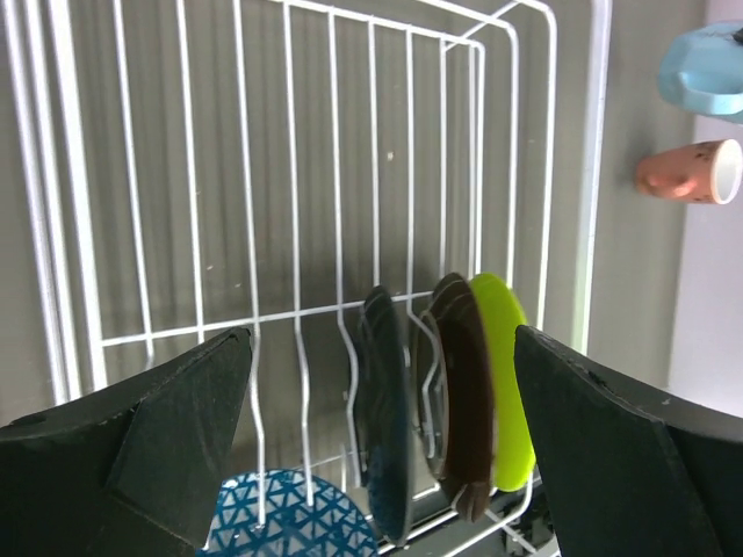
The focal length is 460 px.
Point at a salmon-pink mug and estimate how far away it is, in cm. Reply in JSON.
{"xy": [700, 173], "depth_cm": 47.5}
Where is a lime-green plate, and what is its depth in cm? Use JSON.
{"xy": [502, 312], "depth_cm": 28.4}
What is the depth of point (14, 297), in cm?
22.7
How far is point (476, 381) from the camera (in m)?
0.238
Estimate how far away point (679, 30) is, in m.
0.559
